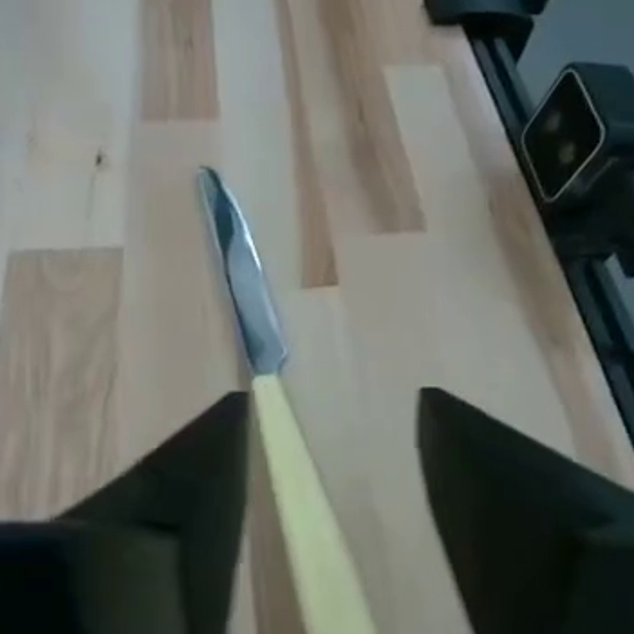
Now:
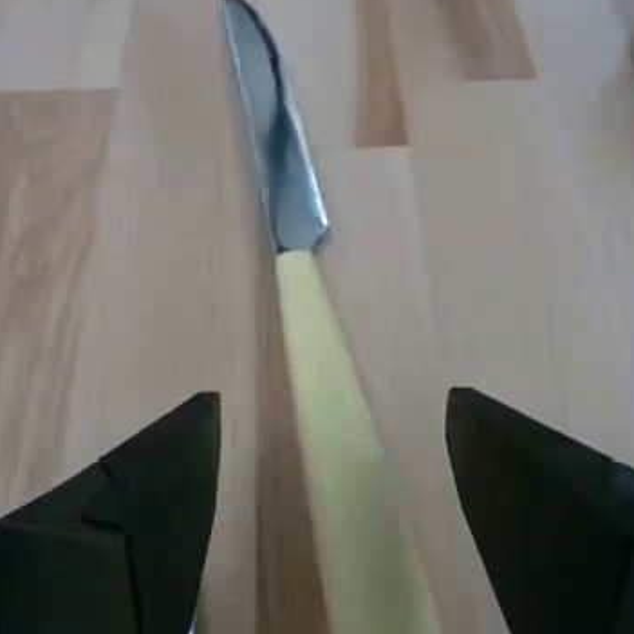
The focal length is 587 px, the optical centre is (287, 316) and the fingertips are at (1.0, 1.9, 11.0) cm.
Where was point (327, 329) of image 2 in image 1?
[292, 433]
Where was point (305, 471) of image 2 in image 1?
[284, 537]
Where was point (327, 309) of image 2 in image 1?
[291, 418]
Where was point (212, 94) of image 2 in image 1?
[194, 249]
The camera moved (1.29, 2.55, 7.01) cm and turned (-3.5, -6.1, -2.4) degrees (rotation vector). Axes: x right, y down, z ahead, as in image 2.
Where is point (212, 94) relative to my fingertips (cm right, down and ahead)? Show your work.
In image 1: (194, 249)
Lens distortion: small
Corrected for the turn = (194, 249) rotated by (3.5, 6.1, 2.4) degrees = (260, 211)
Disparity in y = 211 − 94 = 117 px
Pixels from centre = 211 − 316 = -105 px
Depth = (focal length × move down − pixels from centre × move ahead) / disparity = (587 × 2.55 − (-105) × 7.01) / 117 = (1496.85 − (-736.05)) / 117 = 2232.9 / 117 = 19.1 cm
Right of the camera = (x − centre x) × depth / focal length = (212 − 287) × 19.1 / 587 = -2.4 cm
Down from the camera = (y − centre y) × depth / focal length = (94 − 316) × 19.1 / 587 = -7.2 cm
From the fingertips = (right, down, depth) − fingertips = (-2.4, -7.2, 19.1) − (1.0, 1.9, 11.0) = (-3.4, -9.1, 8.1) cm
Between the fingers? no
